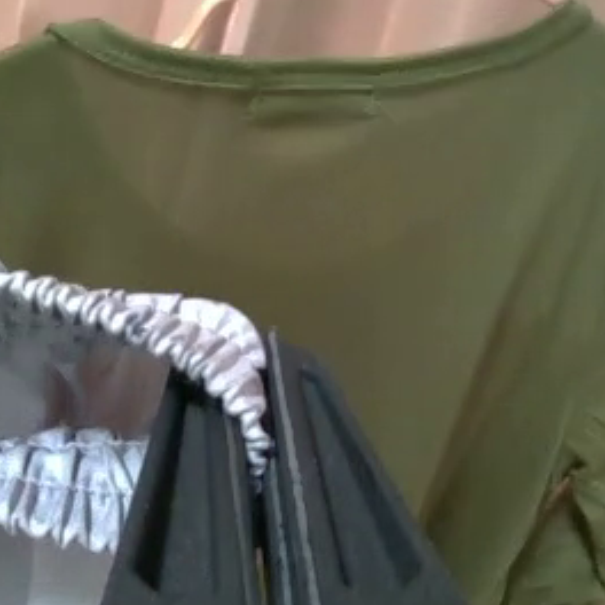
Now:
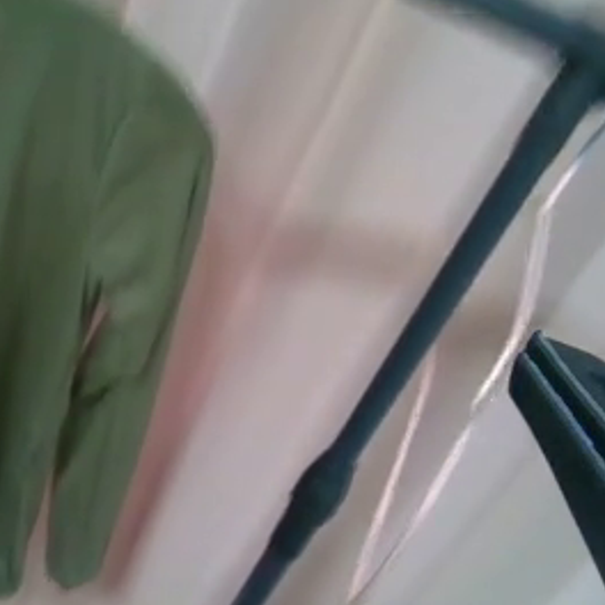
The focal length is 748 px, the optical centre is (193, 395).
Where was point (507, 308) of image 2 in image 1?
out of view
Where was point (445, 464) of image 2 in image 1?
out of view
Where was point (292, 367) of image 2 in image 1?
out of view
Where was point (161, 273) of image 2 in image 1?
out of view
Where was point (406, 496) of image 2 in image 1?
out of view
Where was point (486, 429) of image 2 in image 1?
out of view
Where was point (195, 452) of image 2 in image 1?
out of view
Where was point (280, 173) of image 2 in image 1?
out of view
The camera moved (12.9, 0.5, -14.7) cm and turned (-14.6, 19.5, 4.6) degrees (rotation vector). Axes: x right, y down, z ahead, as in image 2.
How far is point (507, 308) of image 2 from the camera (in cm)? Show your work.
Match in image 1: out of view, so can't triangulate
Depth ≈ 69.2 cm
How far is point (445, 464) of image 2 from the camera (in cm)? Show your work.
Match in image 1: out of view, so can't triangulate
Depth ≈ 80.3 cm
